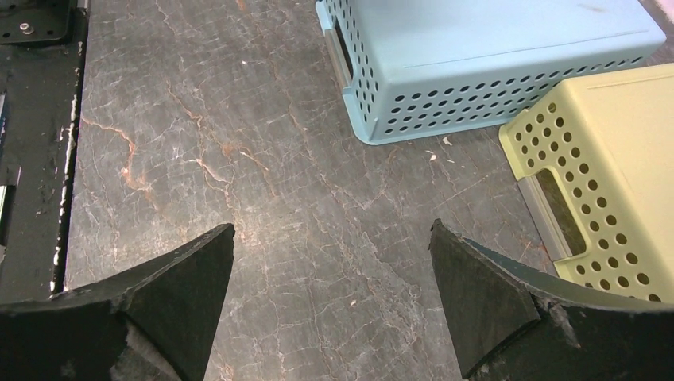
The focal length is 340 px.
Need the farther of point (263,363) and point (284,82) from the camera.
A. point (284,82)
B. point (263,363)
A. point (284,82)
which is deeper point (414,237) or point (221,28)
A. point (221,28)
B. point (414,237)
A. point (221,28)
farther from camera: point (102,272) or point (459,194)?
A. point (102,272)
B. point (459,194)
B. point (459,194)
